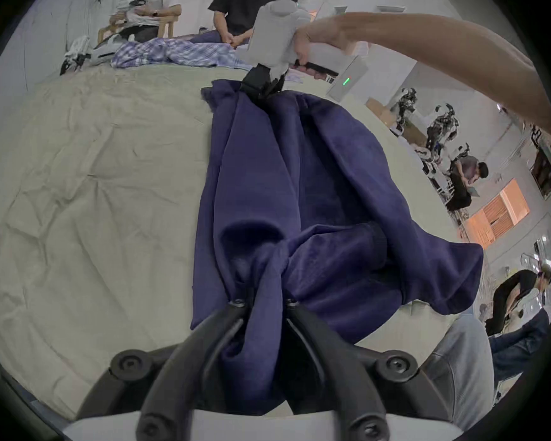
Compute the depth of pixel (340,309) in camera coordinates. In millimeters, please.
Pixel (340,309) sits about 125mm away.
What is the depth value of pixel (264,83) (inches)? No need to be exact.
Approximately 9in.
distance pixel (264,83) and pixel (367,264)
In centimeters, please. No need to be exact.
About 30cm, straight-line.
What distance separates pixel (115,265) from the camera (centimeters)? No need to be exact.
About 9cm.
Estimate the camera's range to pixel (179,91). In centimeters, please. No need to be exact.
Roughly 25cm from the viewpoint.
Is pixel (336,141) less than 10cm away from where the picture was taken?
Nope
